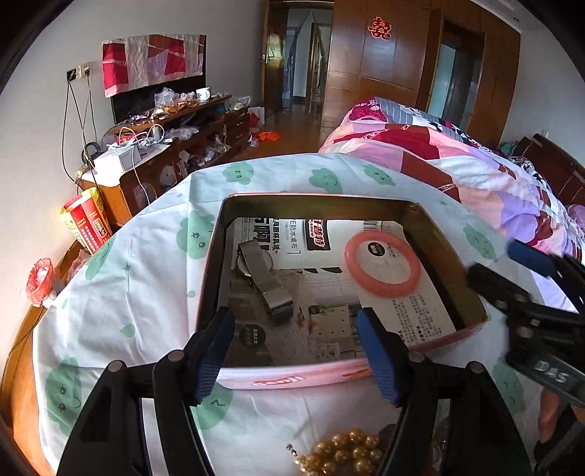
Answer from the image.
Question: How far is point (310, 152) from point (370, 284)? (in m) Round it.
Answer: Around 2.04 m

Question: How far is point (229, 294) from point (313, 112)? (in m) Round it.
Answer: Around 4.02 m

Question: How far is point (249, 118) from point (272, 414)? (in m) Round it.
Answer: Around 2.12 m

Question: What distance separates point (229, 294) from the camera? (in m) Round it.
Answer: Around 0.17 m

